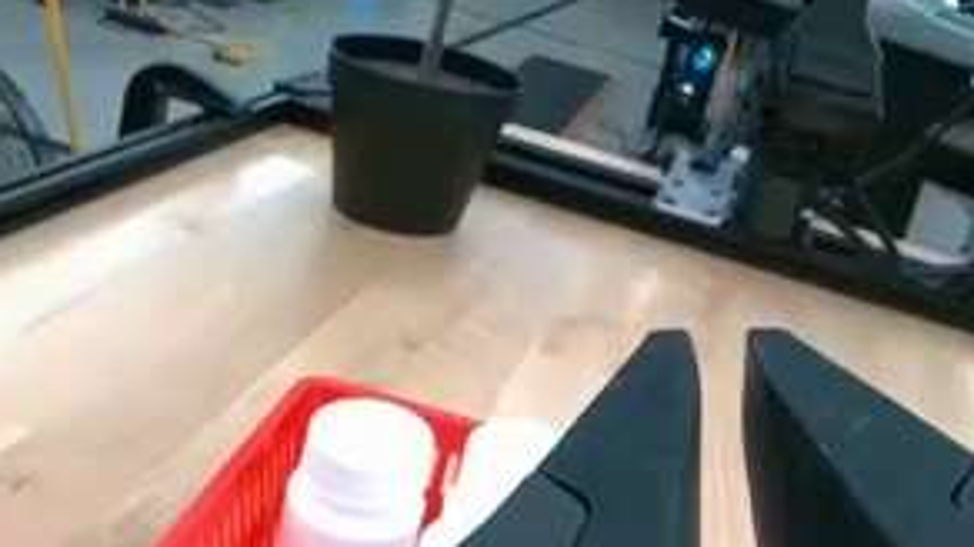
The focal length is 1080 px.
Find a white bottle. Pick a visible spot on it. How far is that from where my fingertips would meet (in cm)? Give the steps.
Where the fingertips would meet: at (713, 365), depth: about 11.0 cm
White bottle: at (355, 491), depth: about 29.8 cm
Forward = object depth - fingertip depth = 29.8 - 11.0 = 18.8 cm
Right of the fingertips: about -8.1 cm
Down from the fingertips: about 6.8 cm
Distance = sqrt(forward^2 + right^2 + down^2) = sqrt(18.8^2 + (-8.1)^2 + 6.8^2) = 21.6 cm
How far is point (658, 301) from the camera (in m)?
0.66
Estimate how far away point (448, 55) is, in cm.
69.0
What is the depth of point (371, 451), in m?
0.30
